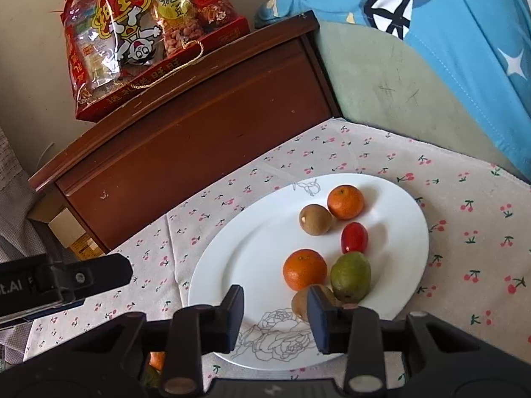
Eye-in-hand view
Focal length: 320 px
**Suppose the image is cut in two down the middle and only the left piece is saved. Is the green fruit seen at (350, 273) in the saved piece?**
no

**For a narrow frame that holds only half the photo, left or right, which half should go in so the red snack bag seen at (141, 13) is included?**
left

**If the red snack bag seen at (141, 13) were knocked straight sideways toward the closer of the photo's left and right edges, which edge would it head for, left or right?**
left

